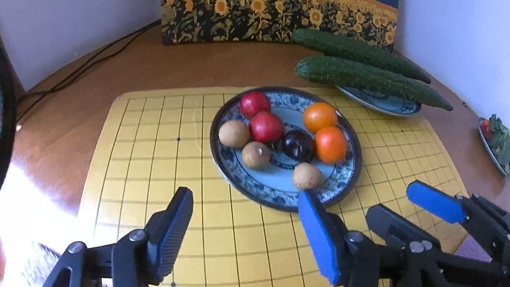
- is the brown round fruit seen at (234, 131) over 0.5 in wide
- yep
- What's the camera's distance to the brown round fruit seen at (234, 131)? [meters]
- 0.188 m
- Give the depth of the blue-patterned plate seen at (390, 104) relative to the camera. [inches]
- 10.5 in
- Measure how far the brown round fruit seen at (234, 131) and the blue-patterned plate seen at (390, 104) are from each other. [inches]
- 9.3 in
